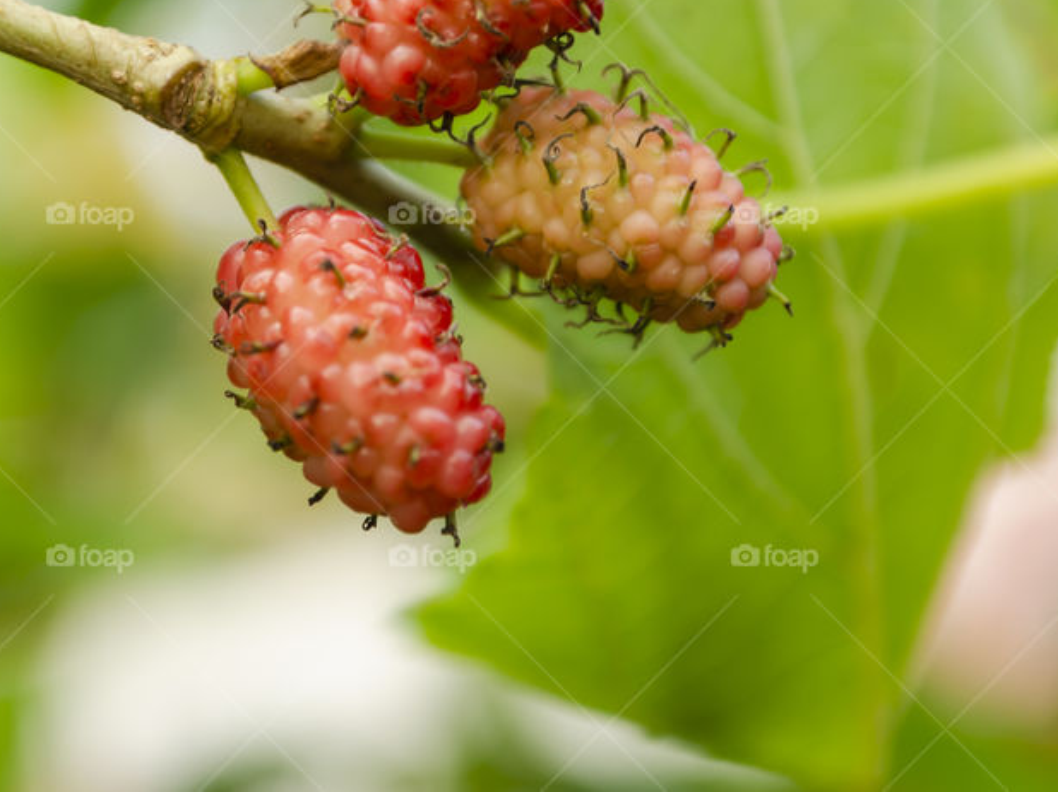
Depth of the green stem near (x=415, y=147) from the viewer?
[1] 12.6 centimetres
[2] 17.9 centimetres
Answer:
1
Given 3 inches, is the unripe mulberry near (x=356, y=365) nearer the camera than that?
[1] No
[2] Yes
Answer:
1
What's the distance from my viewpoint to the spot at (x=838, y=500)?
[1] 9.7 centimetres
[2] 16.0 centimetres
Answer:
2
